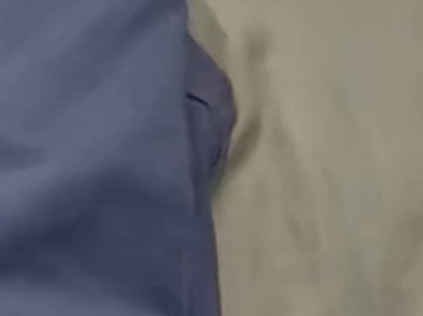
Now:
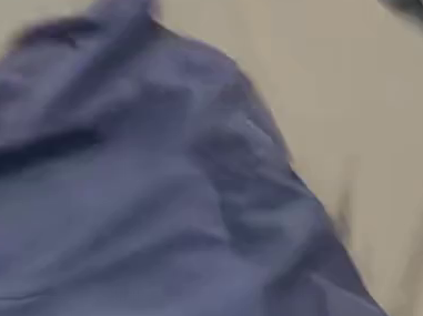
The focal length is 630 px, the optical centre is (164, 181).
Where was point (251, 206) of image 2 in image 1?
out of view
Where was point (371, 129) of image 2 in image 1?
out of view
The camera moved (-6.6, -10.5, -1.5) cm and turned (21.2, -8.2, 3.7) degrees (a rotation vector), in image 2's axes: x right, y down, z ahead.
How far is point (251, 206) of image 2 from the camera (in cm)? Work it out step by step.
Match in image 1: out of view, so can't triangulate
Depth ≈ 29.7 cm
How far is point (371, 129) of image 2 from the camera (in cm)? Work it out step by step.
Match in image 1: out of view, so can't triangulate
Depth ≈ 32.3 cm
